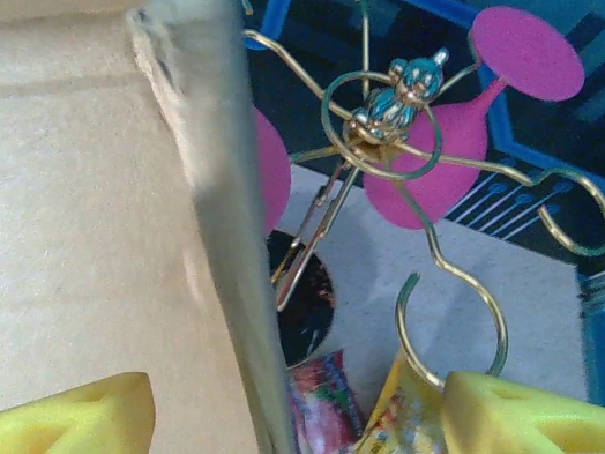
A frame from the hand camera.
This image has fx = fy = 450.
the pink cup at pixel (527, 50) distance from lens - 27.5 centimeters
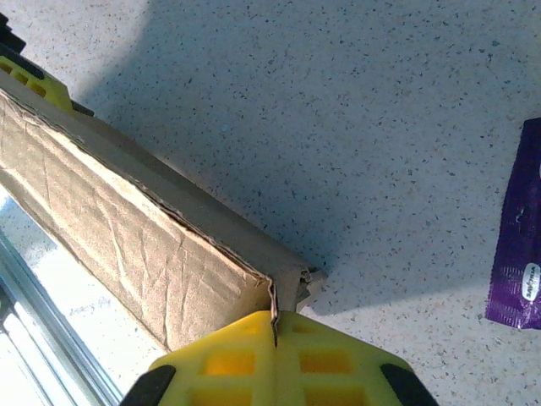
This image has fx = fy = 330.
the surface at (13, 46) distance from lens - 26.9 centimeters
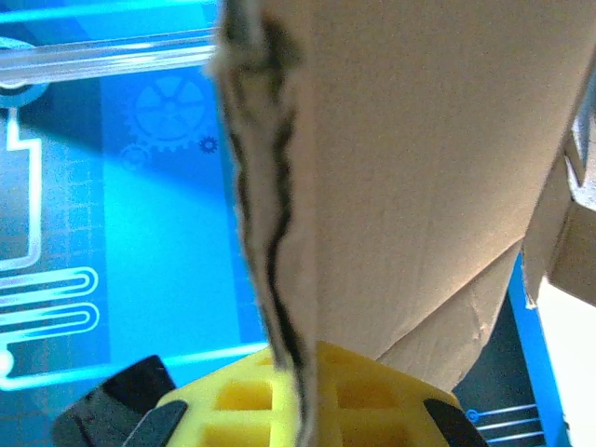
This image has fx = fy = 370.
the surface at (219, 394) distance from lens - 6.8 centimeters
